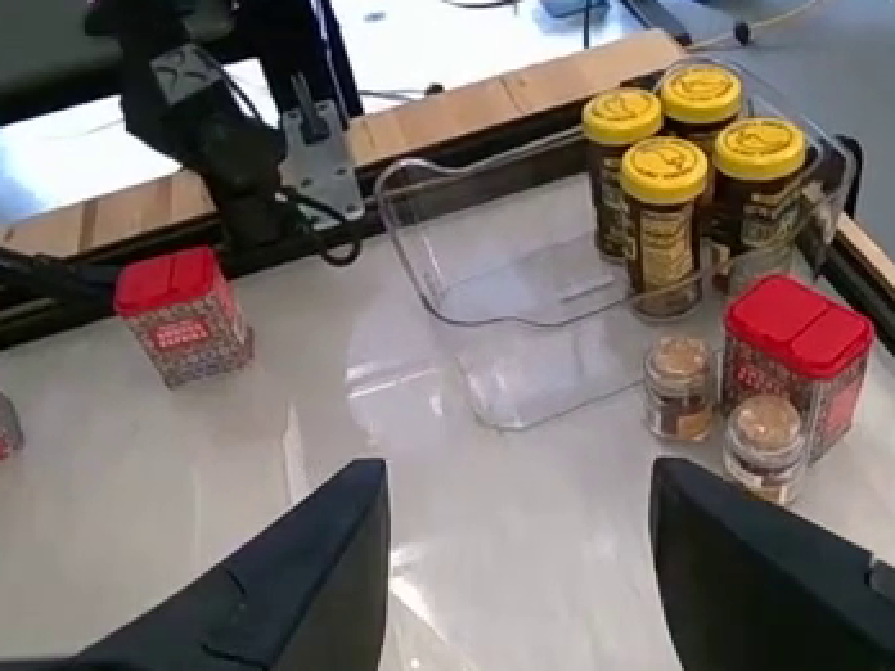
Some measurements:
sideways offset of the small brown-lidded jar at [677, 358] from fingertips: right: 112 mm
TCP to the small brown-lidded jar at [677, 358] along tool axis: 329 mm
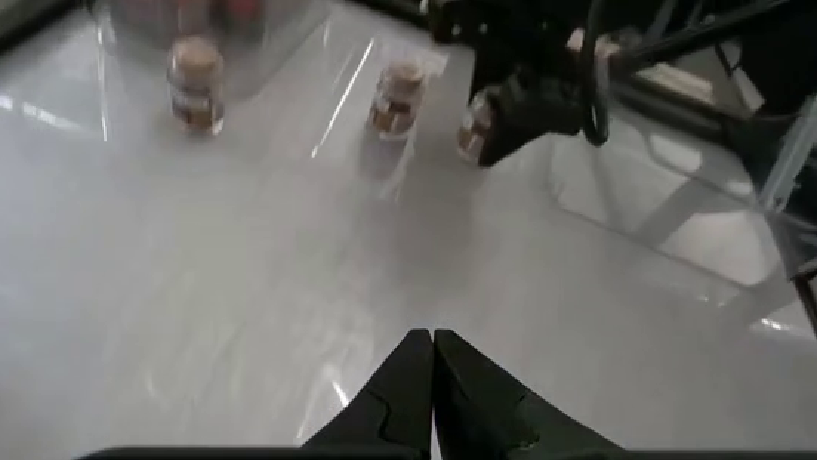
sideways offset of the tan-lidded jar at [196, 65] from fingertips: left: 148 mm
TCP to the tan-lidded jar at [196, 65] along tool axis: 267 mm
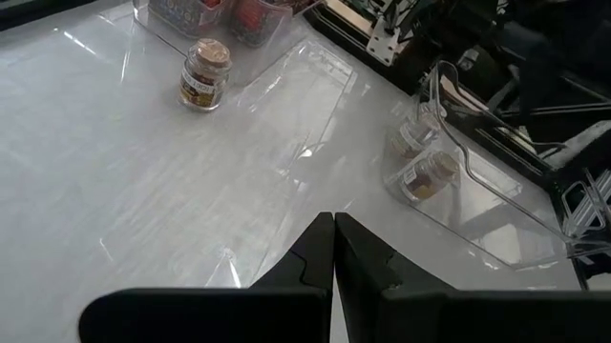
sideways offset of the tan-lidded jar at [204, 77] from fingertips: left: 104 mm
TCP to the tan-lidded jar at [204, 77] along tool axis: 196 mm
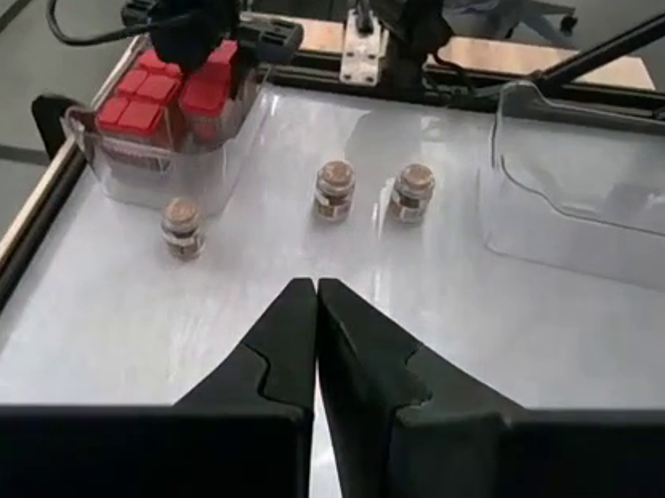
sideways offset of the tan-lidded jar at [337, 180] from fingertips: right: 56 mm
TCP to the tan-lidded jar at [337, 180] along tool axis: 417 mm
